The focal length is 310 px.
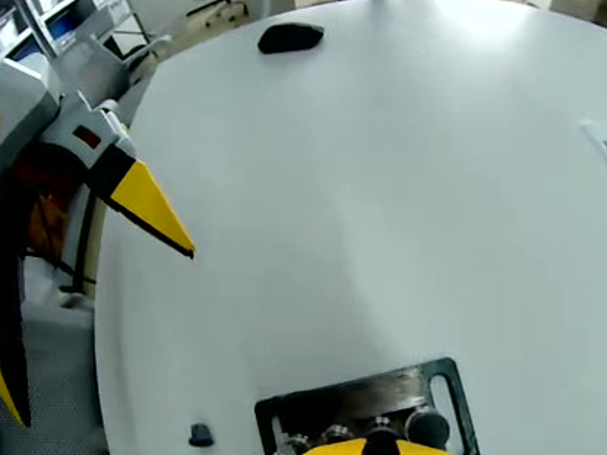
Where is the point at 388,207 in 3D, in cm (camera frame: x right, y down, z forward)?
(6.6, -1.7, 23.8)

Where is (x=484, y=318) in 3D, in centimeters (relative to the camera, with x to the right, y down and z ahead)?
(12.3, 5.9, 17.8)

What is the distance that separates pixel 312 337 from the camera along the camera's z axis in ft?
0.66

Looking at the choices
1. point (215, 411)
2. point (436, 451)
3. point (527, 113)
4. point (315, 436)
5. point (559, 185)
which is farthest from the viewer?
point (527, 113)

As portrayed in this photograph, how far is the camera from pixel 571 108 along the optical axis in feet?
0.87

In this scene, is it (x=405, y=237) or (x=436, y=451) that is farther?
(x=405, y=237)

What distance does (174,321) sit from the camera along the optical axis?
23.4 centimetres

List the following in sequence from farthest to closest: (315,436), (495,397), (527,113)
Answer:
(527,113) > (495,397) > (315,436)

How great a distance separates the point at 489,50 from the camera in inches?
13.56

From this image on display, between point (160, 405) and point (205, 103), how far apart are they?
1.155ft

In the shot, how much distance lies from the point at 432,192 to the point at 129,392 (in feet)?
1.02

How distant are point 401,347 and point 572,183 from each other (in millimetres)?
232

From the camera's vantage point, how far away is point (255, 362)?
0.662ft

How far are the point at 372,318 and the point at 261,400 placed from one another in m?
0.10

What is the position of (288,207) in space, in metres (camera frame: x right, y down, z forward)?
(-0.012, -0.017, 0.259)

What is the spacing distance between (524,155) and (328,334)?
0.24 metres

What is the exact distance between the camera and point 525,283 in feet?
0.60

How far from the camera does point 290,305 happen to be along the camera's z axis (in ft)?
0.71

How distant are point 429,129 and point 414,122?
0.056ft

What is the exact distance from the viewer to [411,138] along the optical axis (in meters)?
0.27

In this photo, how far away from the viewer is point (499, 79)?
0.30 m

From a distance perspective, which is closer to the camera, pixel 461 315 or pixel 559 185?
pixel 461 315

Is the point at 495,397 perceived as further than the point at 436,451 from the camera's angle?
Yes
